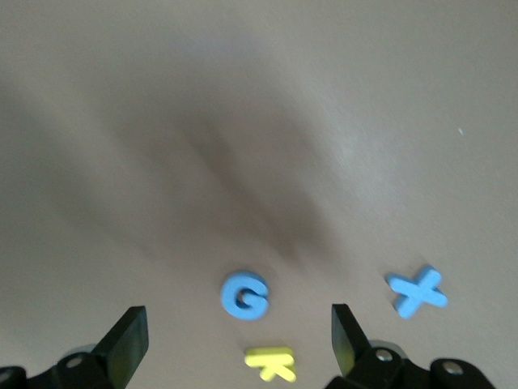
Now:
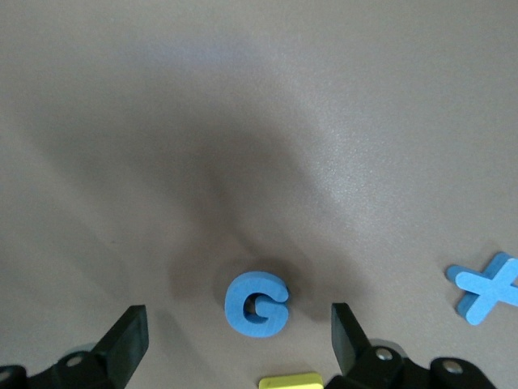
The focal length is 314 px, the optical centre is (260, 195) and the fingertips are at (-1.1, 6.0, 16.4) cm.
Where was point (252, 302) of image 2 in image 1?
[241, 294]
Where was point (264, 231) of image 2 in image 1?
[251, 243]
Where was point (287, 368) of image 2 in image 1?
[267, 342]
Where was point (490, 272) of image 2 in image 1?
[418, 280]
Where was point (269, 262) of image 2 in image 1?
[255, 265]
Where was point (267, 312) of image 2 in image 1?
[252, 302]
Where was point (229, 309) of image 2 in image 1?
[223, 298]
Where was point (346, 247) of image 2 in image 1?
[314, 254]
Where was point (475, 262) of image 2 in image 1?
[407, 271]
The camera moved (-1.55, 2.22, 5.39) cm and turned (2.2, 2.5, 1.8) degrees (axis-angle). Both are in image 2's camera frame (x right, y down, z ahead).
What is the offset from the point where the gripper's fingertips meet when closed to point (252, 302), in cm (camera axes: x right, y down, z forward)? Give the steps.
Same point in image 1: (241, 294)
Lens distortion: small
Corrected for the turn = (241, 294) rotated by (-2.2, -2.5, -1.8) degrees = (230, 309)
Shift in x = 230 - 252 = -22 px
Pixels from centre = 230 - 260 = -30 px
Depth = (focal length × move right - pixels from centre × move ahead) / shift = (314 × (-1.55) - (-30) × 5.39) / (-22) = (-486.7 - (-161.7)) / (-22) = -325 / (-22) = 14.8 cm
Right of the camera = (x - centre x) × depth / focal length = (252 - 260) × 14.8 / 314 = -0.4 cm
Down from the camera = (y - centre y) × depth / focal length = (302 - 195) × 14.8 / 314 = 5.0 cm
From the fingertips = (right, down, depth) - fingertips = (-0.4, 5.0, 14.8) - (-1.1, 6.0, 16.4) = (0.7, -1.0, -1.6) cm
Would the fingertips close on that exact spot? maybe
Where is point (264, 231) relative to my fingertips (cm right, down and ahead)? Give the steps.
Same point in image 1: (251, 243)
Lens distortion: small
Corrected for the turn = (251, 243) rotated by (-2.2, -2.5, -1.8) degrees = (239, 256)
Shift in x = 239 - 264 = -25 px
Pixels from centre = 239 - 260 = -21 px
Depth = (focal length × move right - pixels from centre × move ahead) / shift = (314 × (-1.55) - (-21) × 5.39) / (-25) = (-486.7 - (-113.19)) / (-25) = -373.51 / (-25) = 14.9 cm
Right of the camera = (x - centre x) × depth / focal length = (264 - 260) × 14.9 / 314 = 0.2 cm
Down from the camera = (y - centre y) × depth / focal length = (231 - 195) × 14.9 / 314 = 1.7 cm
From the fingertips = (right, down, depth) - fingertips = (0.2, 1.7, 14.9) - (-1.1, 6.0, 16.4) = (1.3, -4.3, -1.5) cm
Would the fingertips close on that exact spot? no
